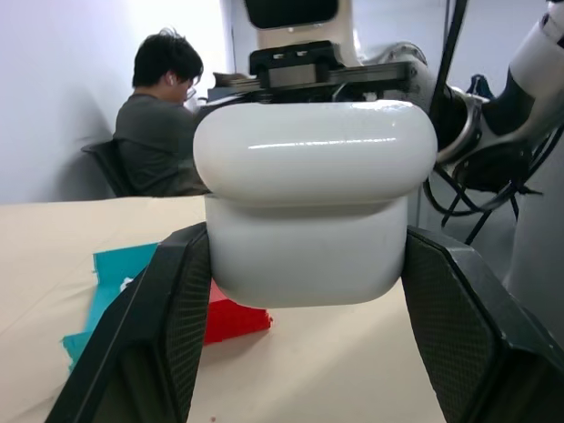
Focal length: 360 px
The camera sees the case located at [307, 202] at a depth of 8.1 cm.
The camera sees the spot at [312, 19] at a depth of 15.5 cm.
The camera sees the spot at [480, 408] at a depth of 6.3 cm.
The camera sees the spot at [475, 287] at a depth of 6.5 cm.
